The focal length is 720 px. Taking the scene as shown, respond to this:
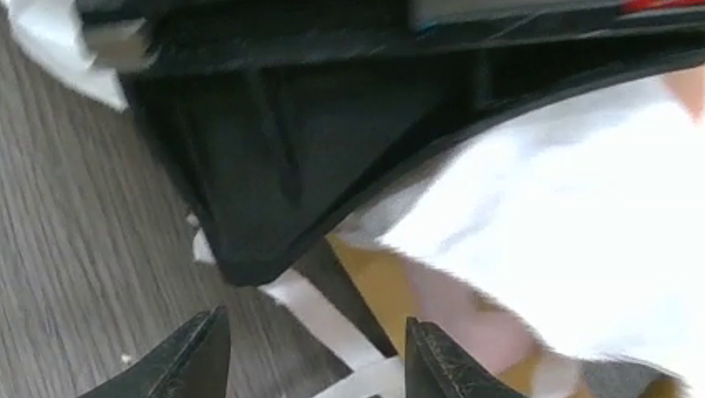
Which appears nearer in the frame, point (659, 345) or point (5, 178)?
point (659, 345)

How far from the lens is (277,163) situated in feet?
0.488

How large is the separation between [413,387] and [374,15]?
0.063 metres

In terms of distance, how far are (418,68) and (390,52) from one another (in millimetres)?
22

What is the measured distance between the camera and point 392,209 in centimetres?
14.5

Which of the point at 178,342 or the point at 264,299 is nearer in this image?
the point at 178,342

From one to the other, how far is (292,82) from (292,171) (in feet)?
0.071

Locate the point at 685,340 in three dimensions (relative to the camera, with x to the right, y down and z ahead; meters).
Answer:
(0.062, 0.027, 0.134)

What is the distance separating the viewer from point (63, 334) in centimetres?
22.6

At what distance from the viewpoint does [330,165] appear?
150mm

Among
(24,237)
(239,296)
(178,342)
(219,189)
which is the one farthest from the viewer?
(239,296)

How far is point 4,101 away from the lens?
0.250 m

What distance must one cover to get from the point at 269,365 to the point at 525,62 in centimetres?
16.8

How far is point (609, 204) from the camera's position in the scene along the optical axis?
0.431 ft

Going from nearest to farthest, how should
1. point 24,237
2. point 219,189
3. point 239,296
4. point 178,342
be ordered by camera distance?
point 178,342, point 219,189, point 24,237, point 239,296

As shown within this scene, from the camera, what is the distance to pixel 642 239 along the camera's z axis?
0.132 metres

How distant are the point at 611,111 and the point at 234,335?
0.164 metres

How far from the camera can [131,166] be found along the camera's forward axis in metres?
0.264

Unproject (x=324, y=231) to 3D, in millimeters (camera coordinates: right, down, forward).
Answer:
(-6, 7, 160)

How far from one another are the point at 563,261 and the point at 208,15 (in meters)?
0.074

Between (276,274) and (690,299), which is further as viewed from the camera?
(276,274)

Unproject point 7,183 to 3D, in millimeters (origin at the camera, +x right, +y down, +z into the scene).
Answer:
(-117, -5, 238)

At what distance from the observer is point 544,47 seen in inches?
4.77
